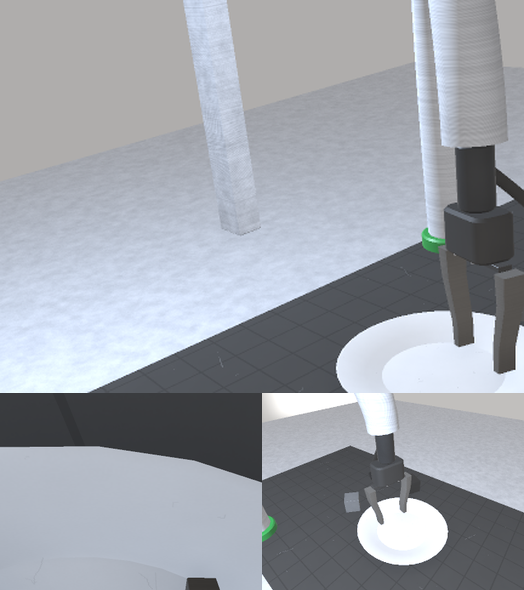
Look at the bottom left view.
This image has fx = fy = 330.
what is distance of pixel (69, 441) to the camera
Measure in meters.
About 0.091 m.
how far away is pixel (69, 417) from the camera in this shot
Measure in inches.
It's 3.4 in away.
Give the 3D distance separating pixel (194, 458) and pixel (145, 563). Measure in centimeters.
4.0 cm
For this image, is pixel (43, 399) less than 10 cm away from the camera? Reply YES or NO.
YES
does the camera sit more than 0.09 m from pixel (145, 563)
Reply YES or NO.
YES
